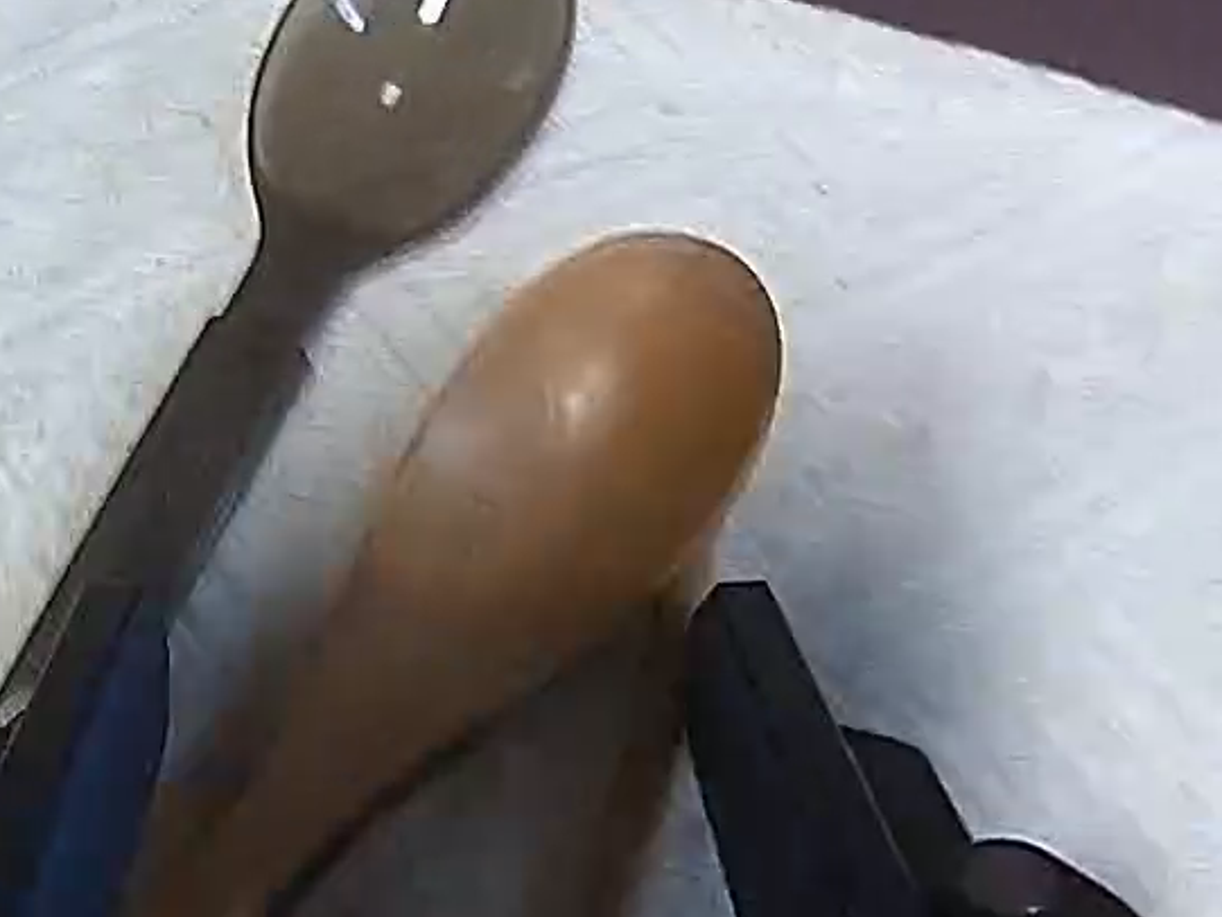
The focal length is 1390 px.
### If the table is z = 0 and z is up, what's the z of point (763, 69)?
0 millimetres

